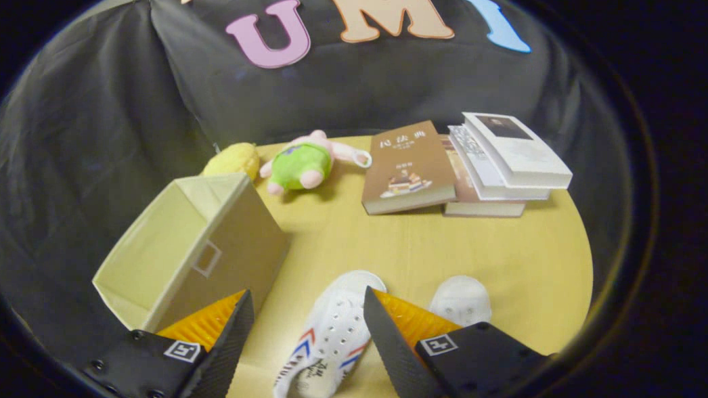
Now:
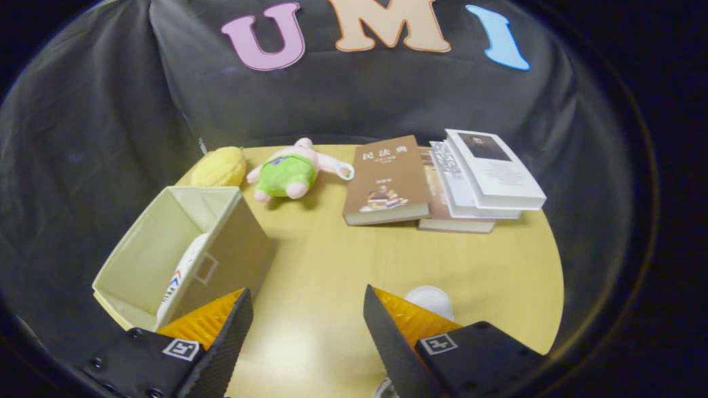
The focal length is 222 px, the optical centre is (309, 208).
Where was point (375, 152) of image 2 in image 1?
[393, 139]
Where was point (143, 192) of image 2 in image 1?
[156, 194]
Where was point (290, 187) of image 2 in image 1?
[304, 176]
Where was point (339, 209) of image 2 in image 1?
[358, 198]
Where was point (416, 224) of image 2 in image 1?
[442, 210]
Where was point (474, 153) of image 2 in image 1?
[495, 133]
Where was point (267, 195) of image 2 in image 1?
[280, 187]
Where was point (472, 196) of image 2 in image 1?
[499, 176]
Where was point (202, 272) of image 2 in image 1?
[203, 262]
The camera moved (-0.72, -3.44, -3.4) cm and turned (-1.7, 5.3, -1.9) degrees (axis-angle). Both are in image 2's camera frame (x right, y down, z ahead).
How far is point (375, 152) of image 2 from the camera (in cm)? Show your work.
Match in image 1: (393, 139)
Lens distortion: too large to triangulate
Depth by eye ~ 52.1 cm
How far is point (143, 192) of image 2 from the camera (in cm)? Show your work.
Match in image 1: (156, 194)
Lens distortion: too large to triangulate
Depth by eye ~ 70.3 cm
